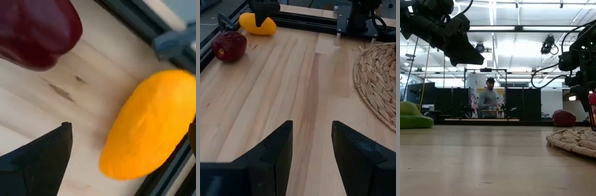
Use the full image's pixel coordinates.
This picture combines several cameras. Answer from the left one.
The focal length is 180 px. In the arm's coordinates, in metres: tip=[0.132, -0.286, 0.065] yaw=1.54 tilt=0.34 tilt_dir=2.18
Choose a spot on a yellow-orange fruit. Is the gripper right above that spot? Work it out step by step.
Yellow-orange fruit: pixel (153, 128)
Going straight down, the gripper lands at: (107, 106)
Offset right in the picture: about 0.026 m
Offset up in the picture: about -0.009 m
Picture right, in the arm's axes = (cos(yaw), sin(yaw)) = (cos(1.54), sin(1.54)) = (0.031, 1.000)
Picture up, in the arm's axes = (-sin(yaw), cos(yaw)) = (-1.000, 0.031)
Move = offset right * picture right + offset up * picture up = 0.026 * (0.031, 1.000) + (-0.009) * (-1.000, 0.031) = (0.010, 0.026) m
Target = tip + move = (0.132, -0.286) + (0.010, 0.026) = (0.142, -0.260) m
Length of the move = sqrt(0.010^2 + 0.026^2) = 0.028 m
Lined up (within 0.02 m)? 0.028 >= 0.02, so no
